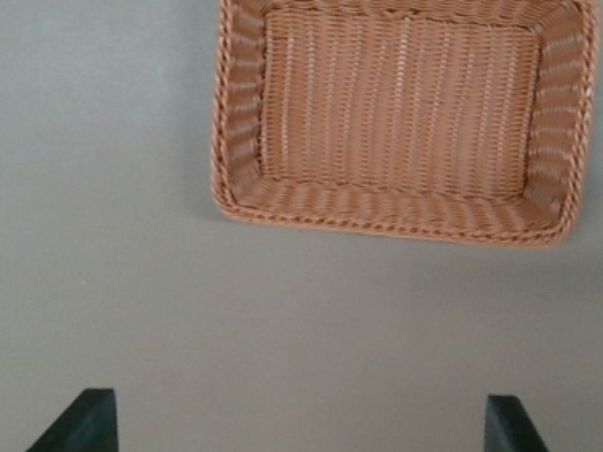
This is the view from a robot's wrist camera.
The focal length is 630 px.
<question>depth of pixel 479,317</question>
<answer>25.9 inches.</answer>
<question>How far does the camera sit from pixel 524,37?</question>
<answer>23.5 inches.</answer>
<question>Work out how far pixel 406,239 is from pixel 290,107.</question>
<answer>7.1 inches.</answer>
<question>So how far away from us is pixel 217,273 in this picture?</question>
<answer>26.3 inches.</answer>
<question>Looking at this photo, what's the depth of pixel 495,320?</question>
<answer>25.9 inches.</answer>
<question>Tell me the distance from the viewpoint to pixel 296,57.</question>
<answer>24.4 inches.</answer>
